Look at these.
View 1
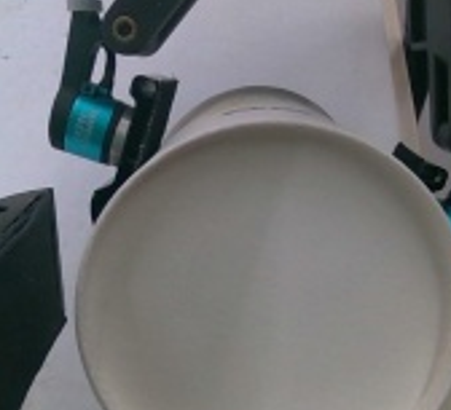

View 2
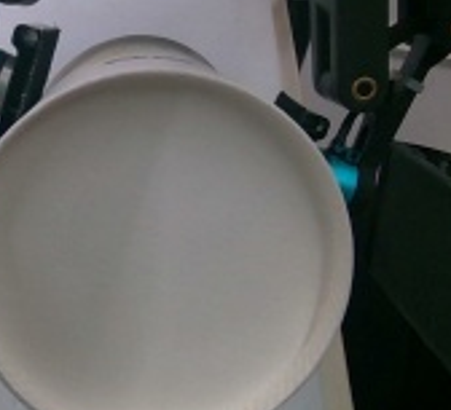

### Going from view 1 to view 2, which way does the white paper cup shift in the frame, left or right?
Left.

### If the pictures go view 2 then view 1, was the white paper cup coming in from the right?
No.

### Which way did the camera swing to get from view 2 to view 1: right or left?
Left.

